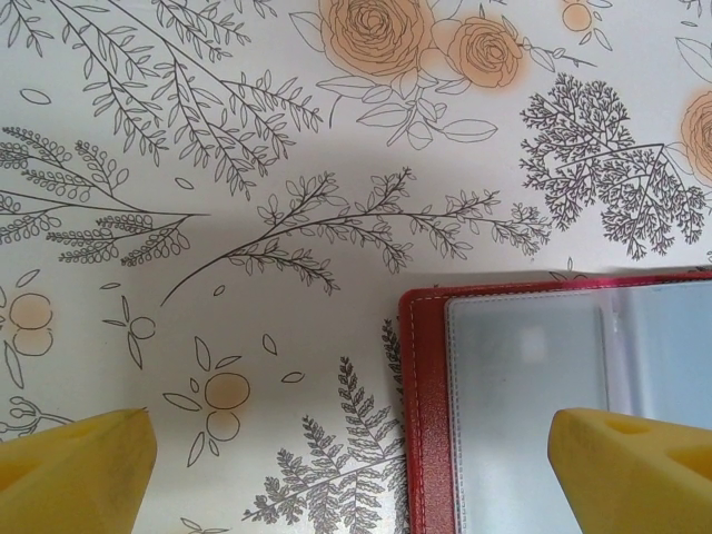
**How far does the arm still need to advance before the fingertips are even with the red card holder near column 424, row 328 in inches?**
~1.7 inches

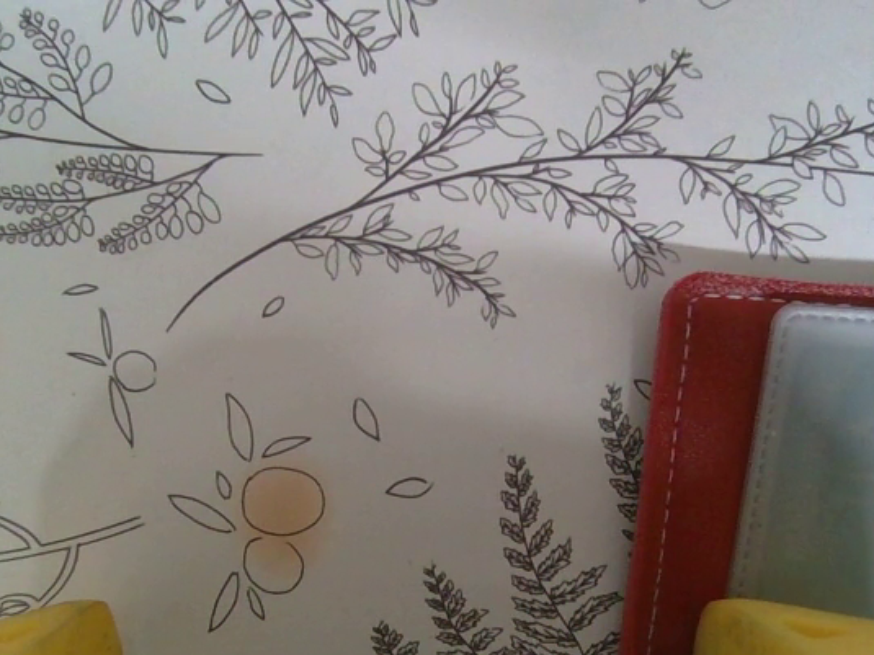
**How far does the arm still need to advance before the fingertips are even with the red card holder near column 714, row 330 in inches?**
~0.5 inches

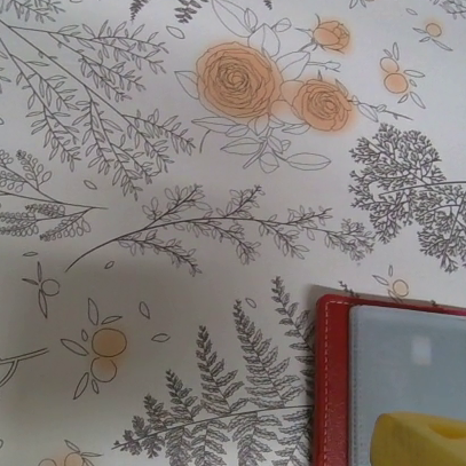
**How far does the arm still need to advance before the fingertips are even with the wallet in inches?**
~2.8 inches

